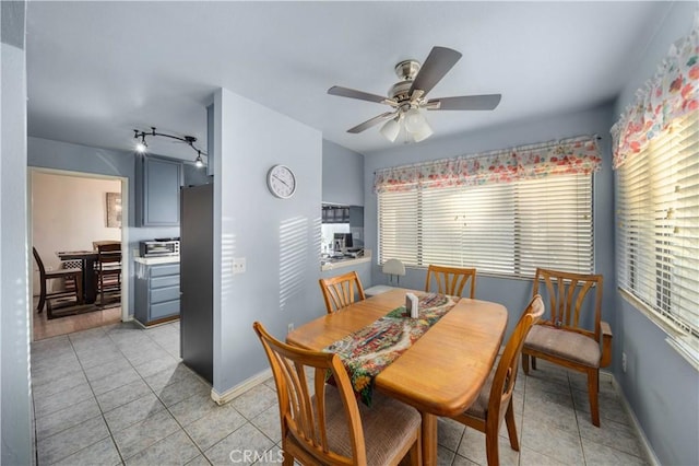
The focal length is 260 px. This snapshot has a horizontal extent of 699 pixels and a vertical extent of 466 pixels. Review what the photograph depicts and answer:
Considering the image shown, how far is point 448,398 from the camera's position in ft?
3.17

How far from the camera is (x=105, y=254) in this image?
4.44 m

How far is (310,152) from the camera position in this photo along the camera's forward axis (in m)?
2.89

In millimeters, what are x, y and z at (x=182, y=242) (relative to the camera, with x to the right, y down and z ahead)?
(-1676, 93, 2621)

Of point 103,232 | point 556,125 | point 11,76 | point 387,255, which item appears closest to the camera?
point 11,76

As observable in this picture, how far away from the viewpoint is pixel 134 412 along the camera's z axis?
196cm

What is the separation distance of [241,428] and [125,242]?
3.50m

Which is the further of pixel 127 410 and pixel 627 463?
pixel 127 410

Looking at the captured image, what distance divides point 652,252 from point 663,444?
106cm

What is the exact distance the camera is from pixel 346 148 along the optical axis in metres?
3.64

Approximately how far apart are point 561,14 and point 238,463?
304 centimetres

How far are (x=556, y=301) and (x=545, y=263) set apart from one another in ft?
1.27

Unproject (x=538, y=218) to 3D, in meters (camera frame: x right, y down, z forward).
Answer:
(1.97, -0.15, 2.71)

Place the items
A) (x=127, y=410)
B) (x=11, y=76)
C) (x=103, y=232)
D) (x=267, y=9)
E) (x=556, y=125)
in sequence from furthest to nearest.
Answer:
(x=103, y=232), (x=556, y=125), (x=127, y=410), (x=267, y=9), (x=11, y=76)

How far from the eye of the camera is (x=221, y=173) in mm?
2055

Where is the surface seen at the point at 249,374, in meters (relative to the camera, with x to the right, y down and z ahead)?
(-0.88, 1.24, 2.29)

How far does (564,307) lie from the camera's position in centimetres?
243

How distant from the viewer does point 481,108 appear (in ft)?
5.21

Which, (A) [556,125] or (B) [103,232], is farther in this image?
(B) [103,232]

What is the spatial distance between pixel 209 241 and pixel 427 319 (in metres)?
1.89

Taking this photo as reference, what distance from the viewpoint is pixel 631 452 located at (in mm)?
1583

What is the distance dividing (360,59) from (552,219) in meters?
2.41

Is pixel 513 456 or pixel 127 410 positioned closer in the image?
pixel 513 456
